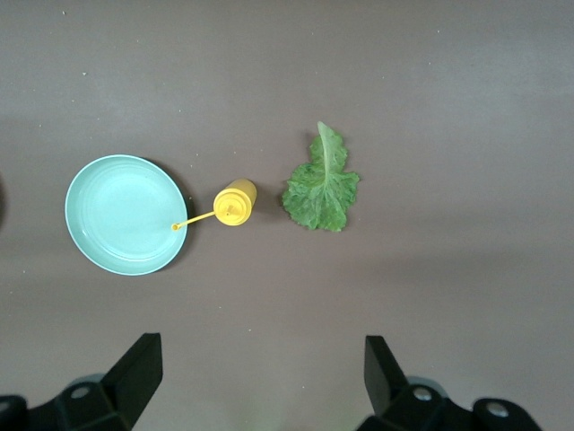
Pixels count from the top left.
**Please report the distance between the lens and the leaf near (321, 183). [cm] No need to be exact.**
54 cm

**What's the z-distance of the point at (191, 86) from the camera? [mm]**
536 mm

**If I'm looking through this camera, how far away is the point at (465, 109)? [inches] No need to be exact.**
21 in

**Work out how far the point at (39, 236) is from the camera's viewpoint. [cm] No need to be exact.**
59 cm

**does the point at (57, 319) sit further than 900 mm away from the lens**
no

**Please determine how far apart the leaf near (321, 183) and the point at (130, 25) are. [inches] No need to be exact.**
15 in

